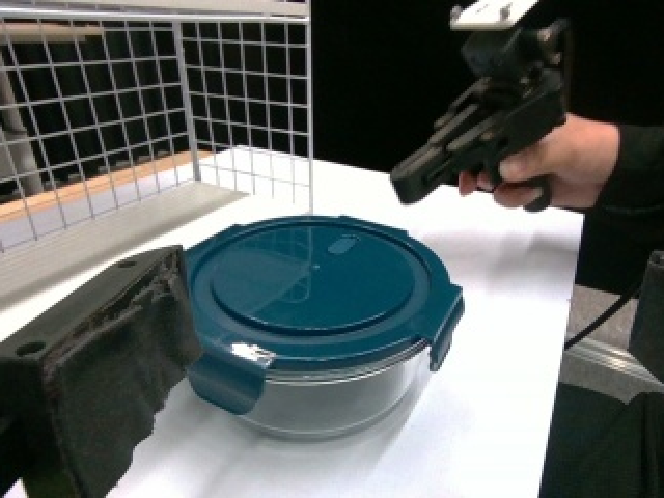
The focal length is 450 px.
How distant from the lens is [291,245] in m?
0.273

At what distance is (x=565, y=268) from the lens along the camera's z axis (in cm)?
38.7

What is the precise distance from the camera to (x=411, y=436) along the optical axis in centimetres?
23.3

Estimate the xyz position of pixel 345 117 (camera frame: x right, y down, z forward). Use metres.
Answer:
(0.039, -0.359, 1.230)

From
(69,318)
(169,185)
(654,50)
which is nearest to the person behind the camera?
(69,318)

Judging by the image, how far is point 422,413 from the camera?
245 mm

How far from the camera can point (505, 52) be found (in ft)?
0.946

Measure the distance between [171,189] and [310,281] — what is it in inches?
12.38

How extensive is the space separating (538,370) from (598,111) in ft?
2.870

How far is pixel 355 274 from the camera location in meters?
0.243

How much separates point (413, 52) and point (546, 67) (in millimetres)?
885

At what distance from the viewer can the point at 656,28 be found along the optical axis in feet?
2.706

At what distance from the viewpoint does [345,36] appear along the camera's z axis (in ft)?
3.861

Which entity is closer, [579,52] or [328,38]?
[579,52]

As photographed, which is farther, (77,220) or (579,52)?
(579,52)

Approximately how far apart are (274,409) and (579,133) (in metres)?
0.293

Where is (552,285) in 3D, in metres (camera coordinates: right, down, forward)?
(0.186, 0.031, 0.364)

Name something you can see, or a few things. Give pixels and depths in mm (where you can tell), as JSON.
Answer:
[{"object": "white two-tier wire rack", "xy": [241, 94]}, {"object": "dark teal clip lid", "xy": [318, 285], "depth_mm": 235}]
